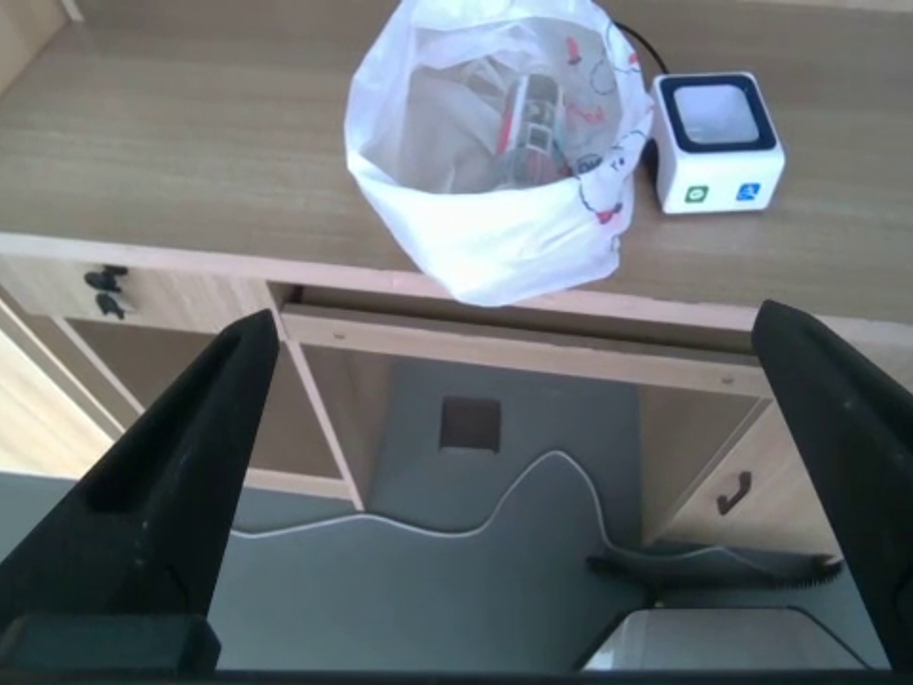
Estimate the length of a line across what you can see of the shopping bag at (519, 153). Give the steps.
Real size ≈ 20.6 cm
Edge pixels: (347, 153), (640, 153)
Size in the image = 640 - 347 = 293 px
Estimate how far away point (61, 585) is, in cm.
7.3
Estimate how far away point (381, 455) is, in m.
1.112
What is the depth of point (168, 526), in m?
0.084
